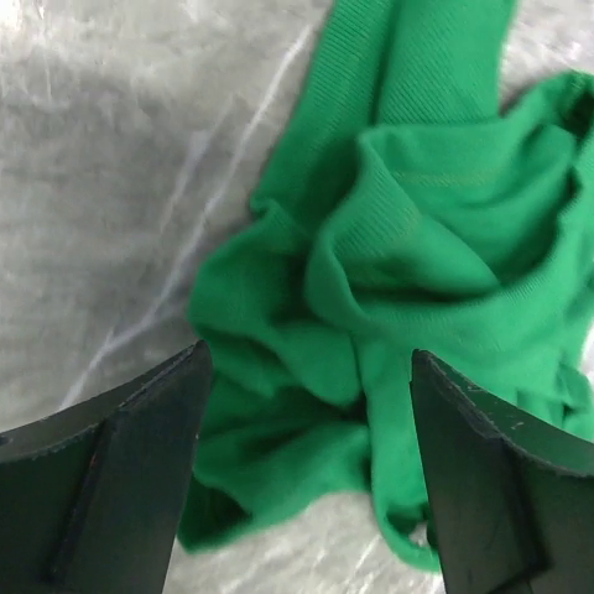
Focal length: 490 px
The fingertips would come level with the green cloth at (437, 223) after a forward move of 0.056 meters.
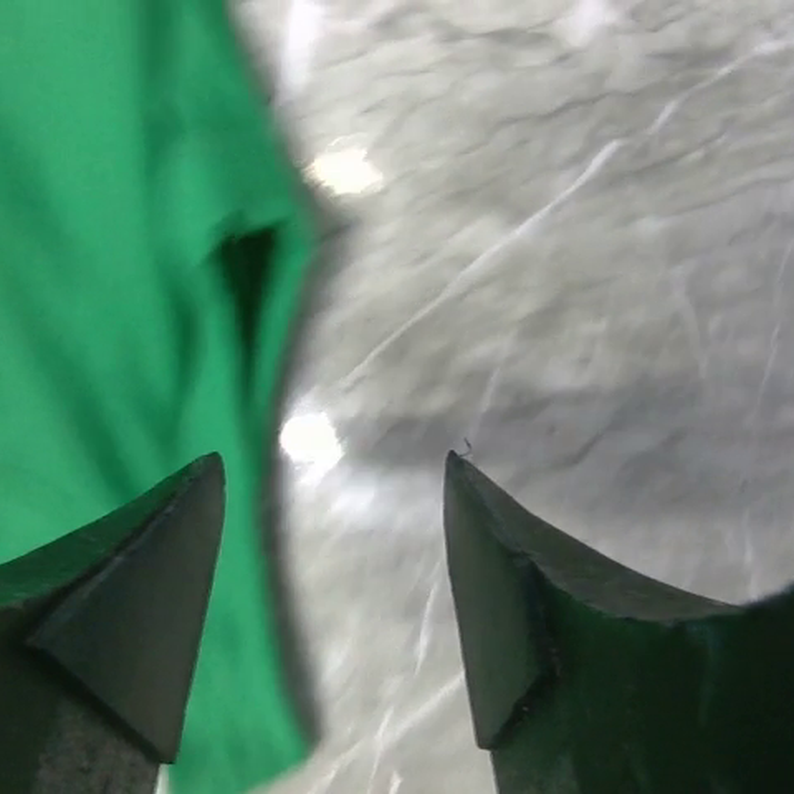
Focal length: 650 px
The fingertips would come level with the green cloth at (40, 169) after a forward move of 0.083 meters.
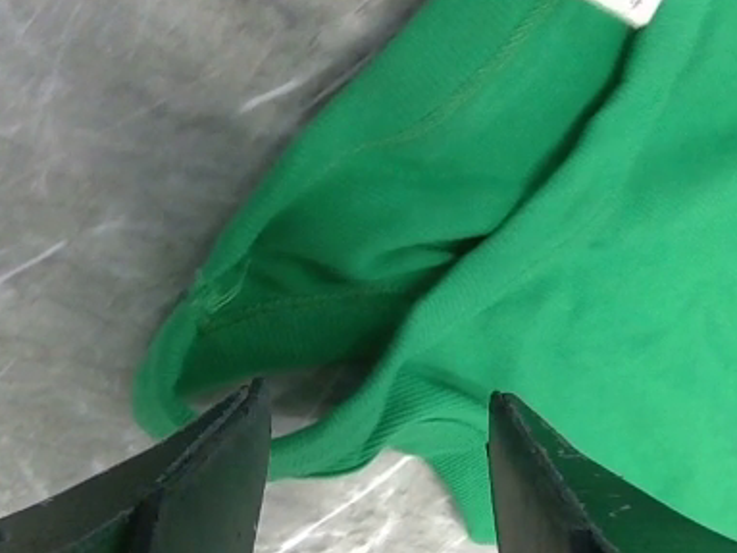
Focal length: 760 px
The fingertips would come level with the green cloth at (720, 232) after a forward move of 0.104 meters.
